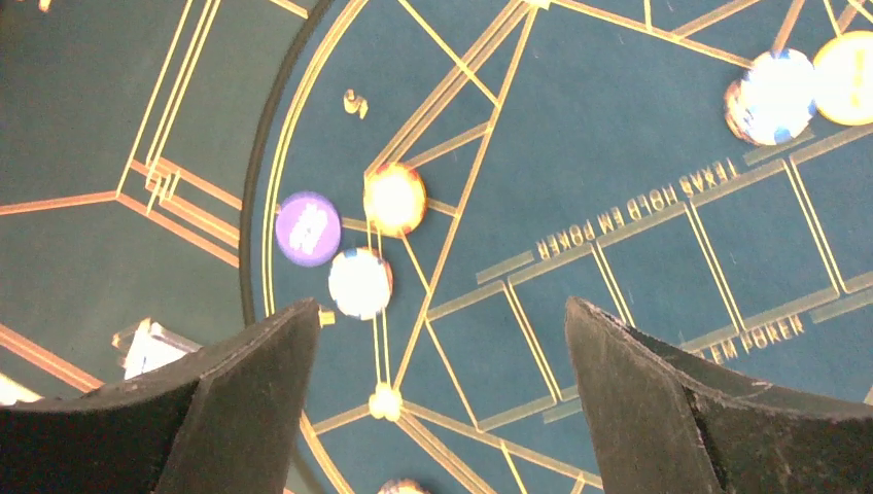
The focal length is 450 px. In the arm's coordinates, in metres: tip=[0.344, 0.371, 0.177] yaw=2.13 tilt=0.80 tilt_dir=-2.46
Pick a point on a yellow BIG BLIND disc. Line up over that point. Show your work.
Yellow BIG BLIND disc: at (844, 59)
Spot straight below the gripper: (470, 285)
Error right in the image ~ 0.218 m
Error up in the image ~ 0.136 m
Image right, in the arm's axes = (cos(yaw), sin(yaw)) = (cos(2.13), sin(2.13)) = (-0.531, 0.848)
Image up, in the arm's axes = (-sin(yaw), cos(yaw)) = (-0.848, -0.531)
Move = error right * image right + error up * image up = 0.218 * (-0.531, 0.848) + 0.136 * (-0.848, -0.531) = (-0.231, 0.113) m
New position = tip + move = (0.344, 0.371) + (-0.231, 0.113) = (0.113, 0.484) m
Distance to move = sqrt((-0.231)**2 + 0.113**2) = 0.257 m
Already lined up (within 0.02 m)? 0.257 >= 0.02, so no
